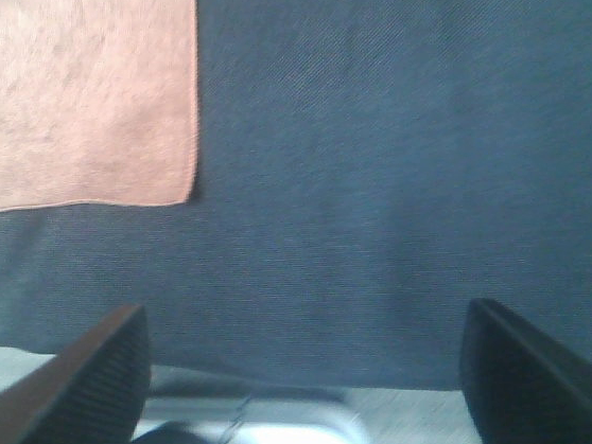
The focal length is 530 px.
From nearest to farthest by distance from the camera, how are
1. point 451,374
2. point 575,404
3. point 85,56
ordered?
1. point 575,404
2. point 451,374
3. point 85,56

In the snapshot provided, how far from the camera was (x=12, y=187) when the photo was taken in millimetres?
348

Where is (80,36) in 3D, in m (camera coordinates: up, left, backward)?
(0.123, 0.142, -0.351)

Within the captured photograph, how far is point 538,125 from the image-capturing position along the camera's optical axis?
0.960 ft

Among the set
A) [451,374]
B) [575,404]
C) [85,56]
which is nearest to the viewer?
[575,404]

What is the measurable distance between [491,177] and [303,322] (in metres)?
0.134

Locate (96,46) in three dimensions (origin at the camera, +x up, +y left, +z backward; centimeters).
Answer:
(11.6, 13.1, -34.8)

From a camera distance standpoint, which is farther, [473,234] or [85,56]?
[85,56]

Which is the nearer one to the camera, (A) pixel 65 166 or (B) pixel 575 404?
(B) pixel 575 404

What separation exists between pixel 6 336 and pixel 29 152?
0.388 ft

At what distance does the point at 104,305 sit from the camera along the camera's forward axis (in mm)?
331

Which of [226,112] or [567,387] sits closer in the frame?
[567,387]

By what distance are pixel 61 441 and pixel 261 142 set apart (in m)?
0.255

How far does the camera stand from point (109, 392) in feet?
0.324

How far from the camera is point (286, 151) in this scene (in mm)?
318

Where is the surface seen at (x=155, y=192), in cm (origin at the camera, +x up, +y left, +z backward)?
(1.9, 8.7, -33.0)

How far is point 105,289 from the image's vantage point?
1.088 ft

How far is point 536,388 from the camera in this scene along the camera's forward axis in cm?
8.9

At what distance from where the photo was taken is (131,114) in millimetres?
338

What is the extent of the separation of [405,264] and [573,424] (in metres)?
0.222

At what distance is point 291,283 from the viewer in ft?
1.019

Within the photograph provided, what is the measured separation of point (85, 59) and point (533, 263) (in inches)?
11.85

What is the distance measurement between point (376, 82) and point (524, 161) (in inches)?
3.74
